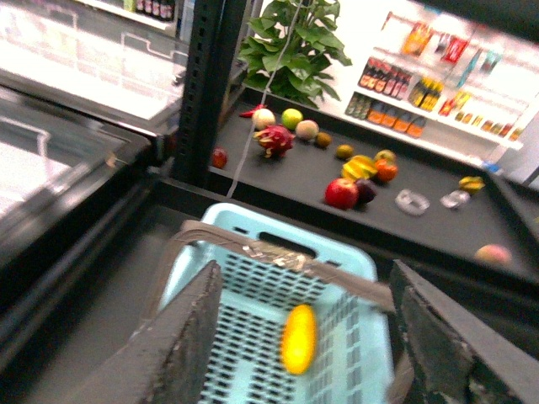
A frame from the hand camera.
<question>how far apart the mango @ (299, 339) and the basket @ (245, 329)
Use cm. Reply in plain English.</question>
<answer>10.5 centimetres or so.</answer>
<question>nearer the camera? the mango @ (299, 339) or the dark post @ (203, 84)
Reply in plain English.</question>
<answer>The nearer one is the mango.</answer>
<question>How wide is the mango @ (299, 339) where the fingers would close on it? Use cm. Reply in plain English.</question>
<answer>Roughly 6.3 centimetres.</answer>
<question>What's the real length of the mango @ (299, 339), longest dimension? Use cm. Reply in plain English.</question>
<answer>around 11.9 centimetres</answer>
